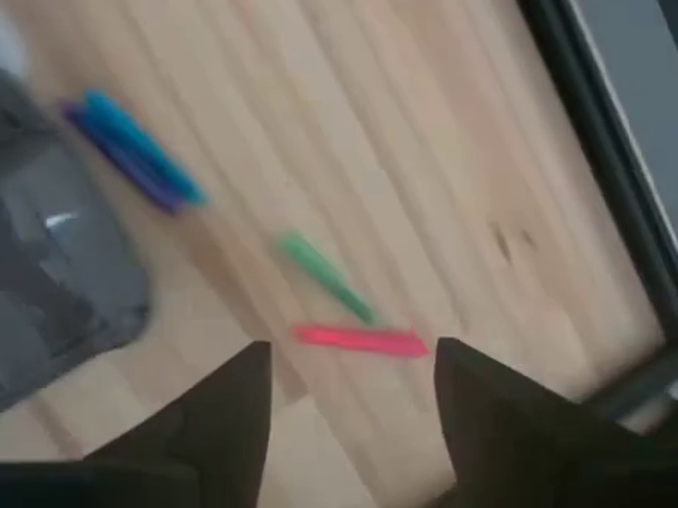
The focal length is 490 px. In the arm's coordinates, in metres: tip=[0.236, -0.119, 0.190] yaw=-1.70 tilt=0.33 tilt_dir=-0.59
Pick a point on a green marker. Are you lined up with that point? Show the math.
Green marker: pixel (291, 243)
Going straight down, the gripper lands at: (278, 283)
Error right in the image ≈ 0.009 m
Error up in the image ≈ 0.025 m
Image right, in the arm's axes = (cos(yaw), sin(yaw)) = (cos(-1.70), sin(-1.70)) = (-0.129, -0.992)
Image up, in the arm's axes = (-sin(yaw), cos(yaw)) = (0.992, -0.129)
Move = error right · image right + error up · image up = 0.009 · (-0.129, -0.992) + 0.025 · (0.992, -0.129) = (0.024, -0.012) m
New position = tip + move = (0.236, -0.119) + (0.024, -0.012) = (0.260, -0.131) m
Length of the move = √(0.024² + (-0.012)²) = 0.027 m
Lined up (within 0.02 m)? 0.027 ≥ 0.02, so no
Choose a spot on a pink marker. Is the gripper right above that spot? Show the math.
Pink marker: pixel (386, 341)
Going straight down, the gripper lands at: (278, 283)
Error right in the image ≈ 0.073 m
Error up in the image ≈ -0.041 m
Image right, in the arm's axes = (cos(yaw), sin(yaw)) = (cos(-1.70), sin(-1.70)) = (-0.129, -0.992)
Image up, in the arm's axes = (-sin(yaw), cos(yaw)) = (0.992, -0.129)
Move = error right · image right + error up · image up = 0.073 · (-0.129, -0.992) + (-0.041) · (0.992, -0.129) = (-0.050, -0.067) m
New position = tip + move = (0.236, -0.119) + (-0.050, -0.067) = (0.186, -0.186) m
Length of the move = √((-0.050)² + (-0.067)²) = 0.084 m
Lined up (within 0.02 m)? 0.084 ≥ 0.02, so no
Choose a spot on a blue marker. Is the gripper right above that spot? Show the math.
Blue marker: pixel (103, 112)
Going straight down, the gripper lands at: (278, 283)
Error right in the image ≈ -0.101 m
Error up in the image ≈ 0.100 m
Image right, in the arm's axes = (cos(yaw), sin(yaw)) = (cos(-1.70), sin(-1.70)) = (-0.129, -0.992)
Image up, in the arm's axes = (-sin(yaw), cos(yaw)) = (0.992, -0.129)
Move = error right · image right + error up · image up = -0.101 · (-0.129, -0.992) + 0.100 · (0.992, -0.129) = (0.112, 0.087) m
New position = tip + move = (0.236, -0.119) + (0.112, 0.087) = (0.348, -0.032) m
Length of the move = √(0.112² + 0.087²) = 0.142 m
Lined up (within 0.02 m)? 0.142 ≥ 0.02, so no
